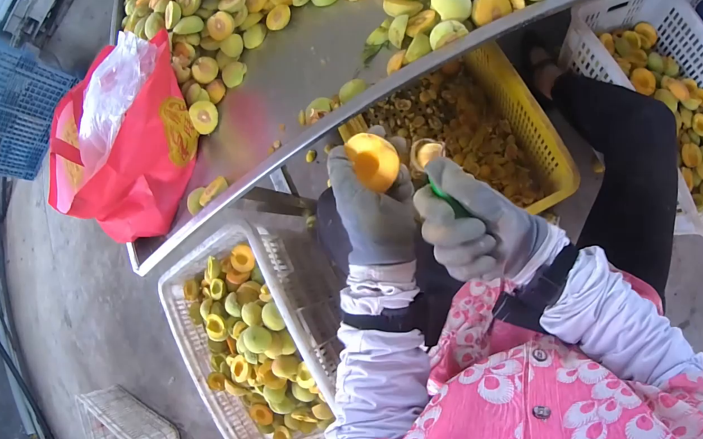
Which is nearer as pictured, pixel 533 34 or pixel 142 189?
pixel 142 189

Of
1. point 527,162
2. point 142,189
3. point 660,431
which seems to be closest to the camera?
point 660,431

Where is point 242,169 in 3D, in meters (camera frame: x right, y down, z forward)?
(-0.204, -0.091, 0.618)

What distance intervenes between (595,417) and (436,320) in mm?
210

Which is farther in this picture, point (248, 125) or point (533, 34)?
point (533, 34)

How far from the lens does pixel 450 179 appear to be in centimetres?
29.5

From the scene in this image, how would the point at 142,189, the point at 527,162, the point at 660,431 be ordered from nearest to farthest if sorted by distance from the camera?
the point at 660,431, the point at 142,189, the point at 527,162

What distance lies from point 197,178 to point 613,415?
2.324ft

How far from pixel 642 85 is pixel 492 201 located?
1.995ft

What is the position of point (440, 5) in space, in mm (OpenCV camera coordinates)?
(112, -301, 403)

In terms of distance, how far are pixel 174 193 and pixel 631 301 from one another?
0.707 meters

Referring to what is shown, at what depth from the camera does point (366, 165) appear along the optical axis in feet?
1.197

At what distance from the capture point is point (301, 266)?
81.4 centimetres

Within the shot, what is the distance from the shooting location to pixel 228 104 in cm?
61.4

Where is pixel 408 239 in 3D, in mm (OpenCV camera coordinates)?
(59, 21, 357)

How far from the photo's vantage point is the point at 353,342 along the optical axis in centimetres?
33.5

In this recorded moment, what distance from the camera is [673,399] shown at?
14.6 cm

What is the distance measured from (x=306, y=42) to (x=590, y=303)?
59.0cm

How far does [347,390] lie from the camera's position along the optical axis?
327 millimetres

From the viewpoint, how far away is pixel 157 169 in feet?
1.833

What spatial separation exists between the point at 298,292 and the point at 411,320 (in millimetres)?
448

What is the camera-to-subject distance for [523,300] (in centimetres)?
31.6
